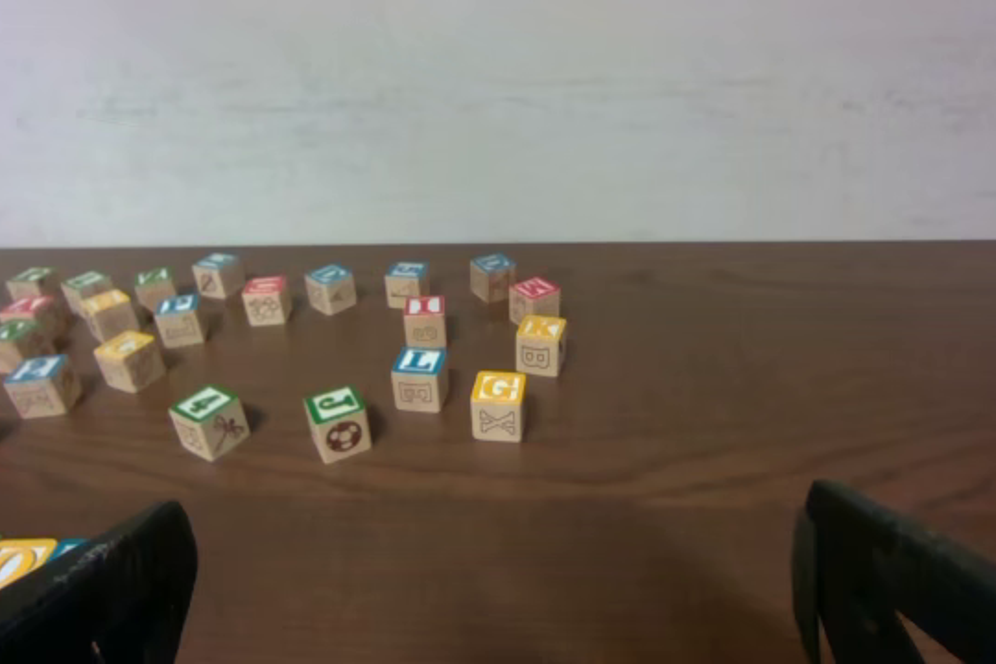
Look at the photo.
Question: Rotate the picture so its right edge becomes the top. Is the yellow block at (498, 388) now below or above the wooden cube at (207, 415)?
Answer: Above

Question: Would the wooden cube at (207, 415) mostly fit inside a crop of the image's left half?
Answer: Yes

